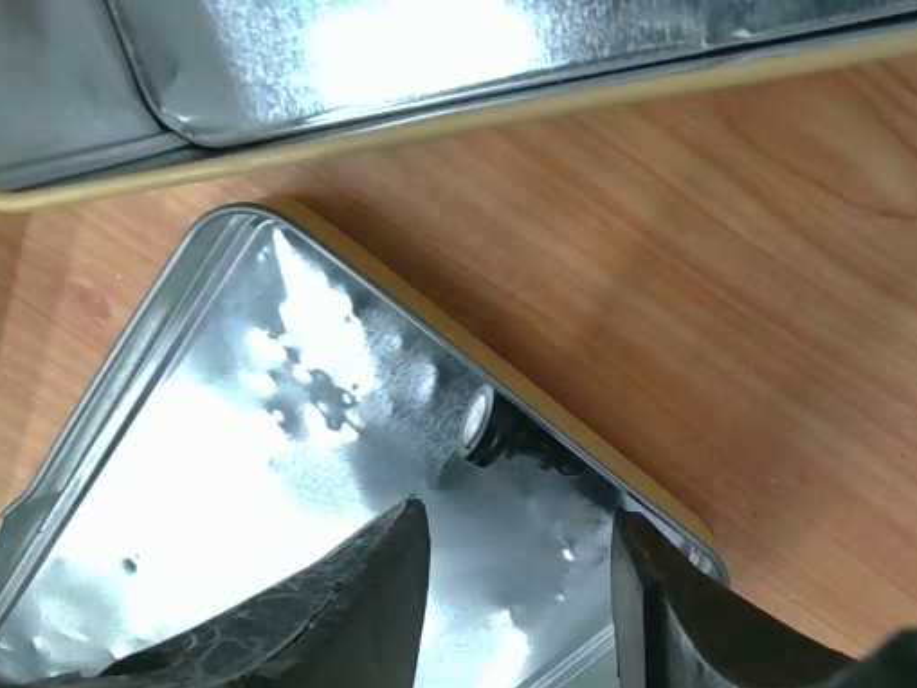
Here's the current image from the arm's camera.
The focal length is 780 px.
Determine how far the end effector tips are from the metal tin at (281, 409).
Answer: 5.3 cm.
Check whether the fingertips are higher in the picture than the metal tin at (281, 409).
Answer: No.
